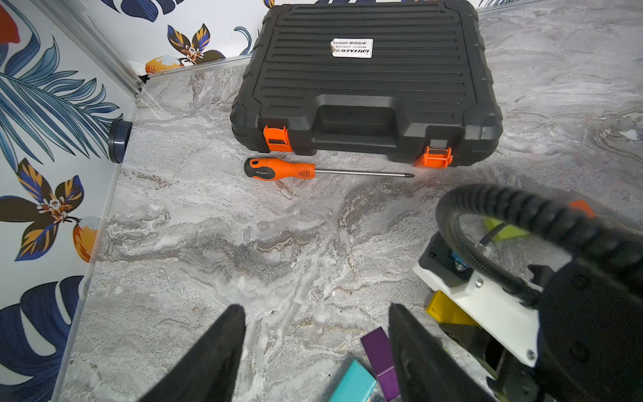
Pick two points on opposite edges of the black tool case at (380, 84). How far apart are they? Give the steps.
True size ≈ 35.6 cm
Endpoints: (241, 84), (493, 84)
Apparent size = 493 - 241 = 252 px
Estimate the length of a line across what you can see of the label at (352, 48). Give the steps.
True size ≈ 6.5 cm
Endpoints: (330, 48), (372, 48)
Apparent size = 372 - 330 = 42 px
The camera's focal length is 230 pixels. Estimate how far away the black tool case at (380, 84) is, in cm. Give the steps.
Depth = focal length · true size / apparent size = 230 · 35.6 / 252 = 32.5 cm
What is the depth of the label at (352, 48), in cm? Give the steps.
Depth = focal length · true size / apparent size = 230 · 6.5 / 42 = 35.6 cm
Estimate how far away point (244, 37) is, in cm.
50.4
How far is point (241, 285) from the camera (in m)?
0.304
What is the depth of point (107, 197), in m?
0.431
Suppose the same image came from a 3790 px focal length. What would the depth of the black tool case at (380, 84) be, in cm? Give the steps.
Depth = focal length · true size / apparent size = 3790 · 35.6 / 252 = 535.4 cm
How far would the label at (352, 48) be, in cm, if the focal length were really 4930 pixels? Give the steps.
Depth = focal length · true size / apparent size = 4930 · 6.5 / 42 = 763.0 cm
